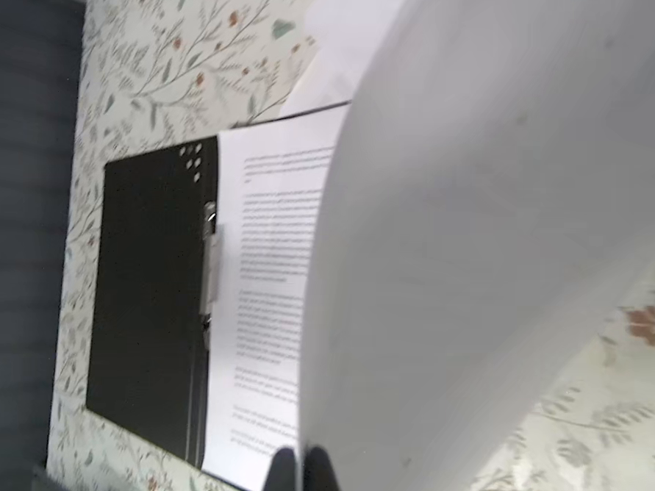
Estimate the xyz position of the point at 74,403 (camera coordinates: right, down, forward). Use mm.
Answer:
(-346, 198, 680)

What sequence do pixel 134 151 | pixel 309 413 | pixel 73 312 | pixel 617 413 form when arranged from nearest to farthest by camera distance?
pixel 309 413, pixel 617 413, pixel 134 151, pixel 73 312

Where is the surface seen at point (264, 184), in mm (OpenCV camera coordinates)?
(-59, -54, 446)

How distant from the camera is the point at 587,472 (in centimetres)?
27.6

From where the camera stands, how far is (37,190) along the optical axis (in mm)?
750

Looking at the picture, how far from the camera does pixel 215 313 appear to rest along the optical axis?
0.482 meters

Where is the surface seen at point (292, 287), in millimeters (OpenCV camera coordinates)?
(-30, 31, 417)

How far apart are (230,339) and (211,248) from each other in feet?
0.279

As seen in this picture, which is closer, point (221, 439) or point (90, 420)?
point (221, 439)

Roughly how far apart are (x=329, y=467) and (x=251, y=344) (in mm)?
366

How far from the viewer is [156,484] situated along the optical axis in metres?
0.537

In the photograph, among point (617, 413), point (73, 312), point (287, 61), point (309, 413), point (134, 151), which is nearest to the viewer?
point (309, 413)

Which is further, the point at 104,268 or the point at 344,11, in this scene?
the point at 104,268

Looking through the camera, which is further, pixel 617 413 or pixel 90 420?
pixel 90 420

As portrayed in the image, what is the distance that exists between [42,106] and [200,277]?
47.3 cm

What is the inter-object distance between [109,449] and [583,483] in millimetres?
526

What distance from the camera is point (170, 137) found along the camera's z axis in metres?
0.563

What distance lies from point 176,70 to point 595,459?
20.54 inches

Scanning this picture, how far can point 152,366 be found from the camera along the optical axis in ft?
1.814

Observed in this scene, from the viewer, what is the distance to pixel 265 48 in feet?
1.519

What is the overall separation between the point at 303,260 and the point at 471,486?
18.9 centimetres

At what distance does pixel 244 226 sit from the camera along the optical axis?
1.506ft

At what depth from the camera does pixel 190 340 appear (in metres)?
0.509
